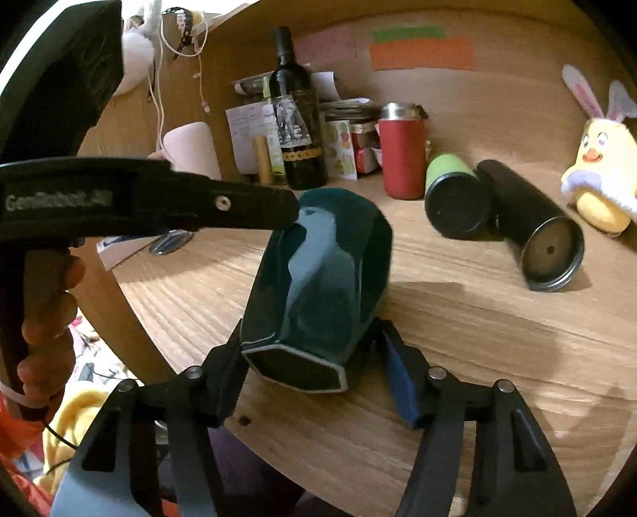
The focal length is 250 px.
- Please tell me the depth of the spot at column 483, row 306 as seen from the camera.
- ~135 mm
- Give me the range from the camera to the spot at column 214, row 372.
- ~76 mm
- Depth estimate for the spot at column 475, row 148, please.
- ~347 mm
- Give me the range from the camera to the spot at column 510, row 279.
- ~149 mm
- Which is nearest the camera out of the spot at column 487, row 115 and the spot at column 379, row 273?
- the spot at column 379, row 273
